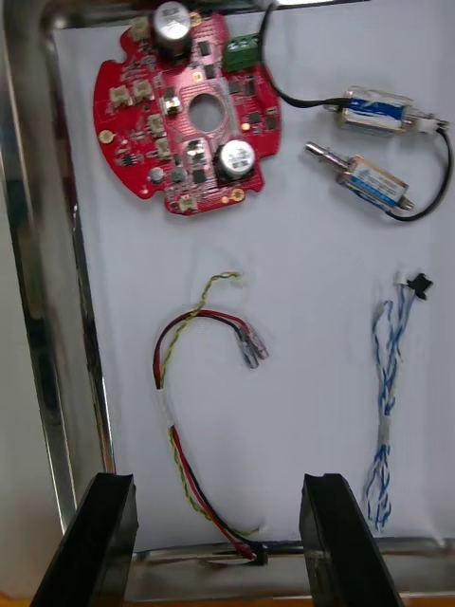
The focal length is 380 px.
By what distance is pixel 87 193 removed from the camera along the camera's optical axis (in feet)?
0.647

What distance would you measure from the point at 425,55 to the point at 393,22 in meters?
0.022

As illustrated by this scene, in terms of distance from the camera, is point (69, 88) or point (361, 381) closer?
point (69, 88)

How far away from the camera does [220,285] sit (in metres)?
0.204

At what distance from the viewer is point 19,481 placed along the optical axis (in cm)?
24.1

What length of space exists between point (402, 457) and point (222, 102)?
0.221 meters

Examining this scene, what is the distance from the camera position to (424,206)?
19.3 centimetres

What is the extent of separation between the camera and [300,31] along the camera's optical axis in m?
0.179

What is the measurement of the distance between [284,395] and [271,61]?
17.5 centimetres

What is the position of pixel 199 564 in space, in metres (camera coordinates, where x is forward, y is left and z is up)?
(0.228, 0.012, -0.161)

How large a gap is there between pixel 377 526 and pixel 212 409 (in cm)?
12.8

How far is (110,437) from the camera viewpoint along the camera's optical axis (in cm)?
22.3

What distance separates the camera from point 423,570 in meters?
0.216

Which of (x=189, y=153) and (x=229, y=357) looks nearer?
(x=189, y=153)

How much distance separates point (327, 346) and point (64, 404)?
0.144 meters

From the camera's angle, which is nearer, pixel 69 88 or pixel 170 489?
pixel 69 88

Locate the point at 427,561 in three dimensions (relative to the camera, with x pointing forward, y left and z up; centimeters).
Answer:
(22.1, -12.4, -15.4)

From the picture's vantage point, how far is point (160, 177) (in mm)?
177

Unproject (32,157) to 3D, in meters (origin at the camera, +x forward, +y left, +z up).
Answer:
(0.172, 0.087, 0.068)

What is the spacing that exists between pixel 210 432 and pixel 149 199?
137 millimetres

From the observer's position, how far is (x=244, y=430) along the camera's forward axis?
0.220 metres
